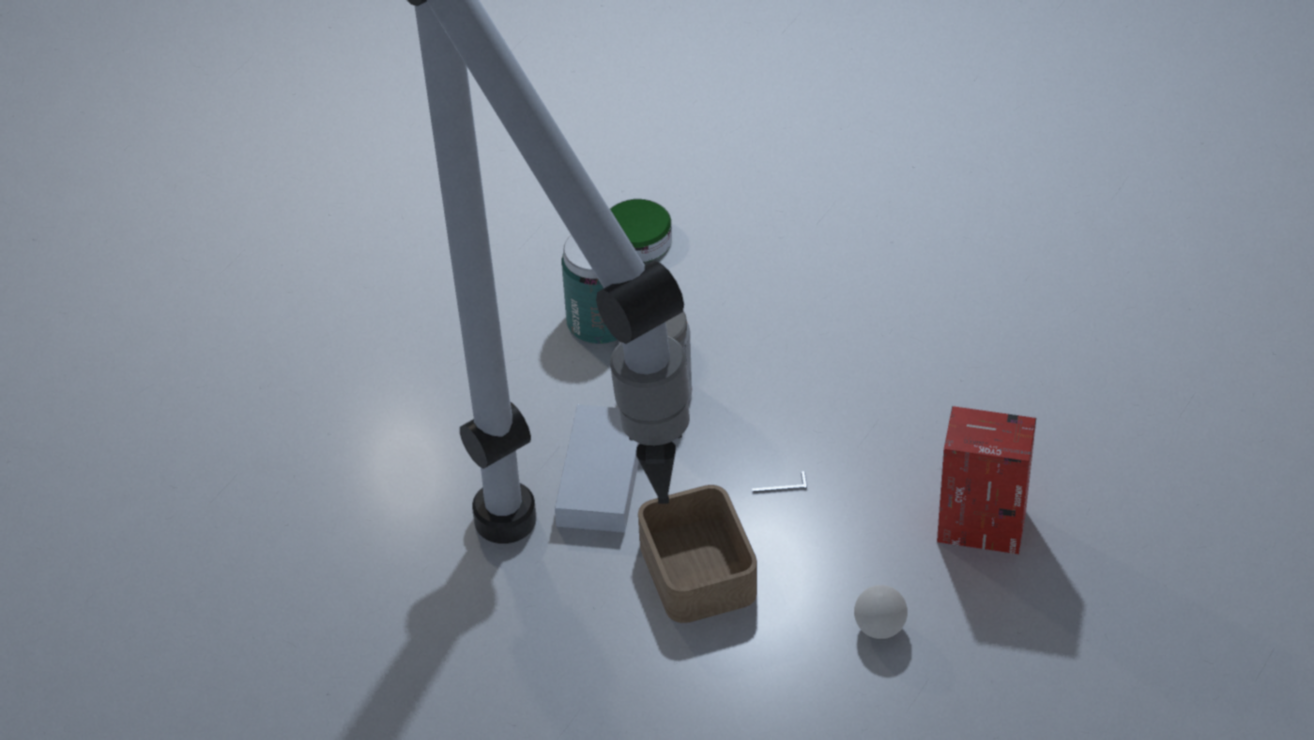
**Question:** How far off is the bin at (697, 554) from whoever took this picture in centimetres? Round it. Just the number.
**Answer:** 283

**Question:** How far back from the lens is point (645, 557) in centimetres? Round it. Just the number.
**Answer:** 282

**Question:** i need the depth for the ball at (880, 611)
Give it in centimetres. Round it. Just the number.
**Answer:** 271

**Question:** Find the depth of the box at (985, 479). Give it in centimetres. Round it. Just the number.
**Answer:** 274

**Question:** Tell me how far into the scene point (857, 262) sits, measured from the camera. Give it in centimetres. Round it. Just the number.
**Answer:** 313

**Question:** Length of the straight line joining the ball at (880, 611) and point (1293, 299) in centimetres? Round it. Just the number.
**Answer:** 72

